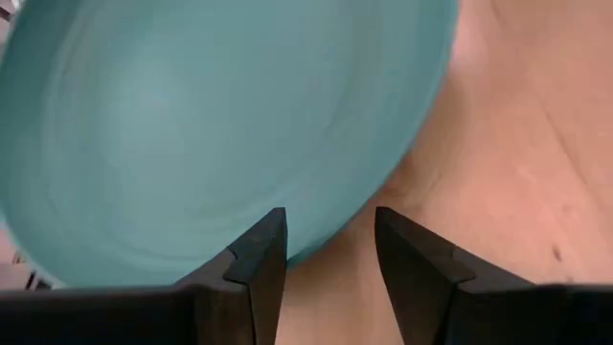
Query: the camera and pixel (380, 194) more than 0.2 m apart?
[a] No [b] Yes
Result: a
Query: Can you tell me whether pixel (367, 219) or pixel (432, 328) is closer to the camera?
[a] pixel (432, 328) [b] pixel (367, 219)
Result: a
Query: Pixel (3, 262) or pixel (486, 218), which one's closer?
[a] pixel (486, 218) [b] pixel (3, 262)
Result: a
Query: So how far away from us is pixel (267, 220) in this picture?
[a] 0.090 m [b] 0.041 m
Result: a
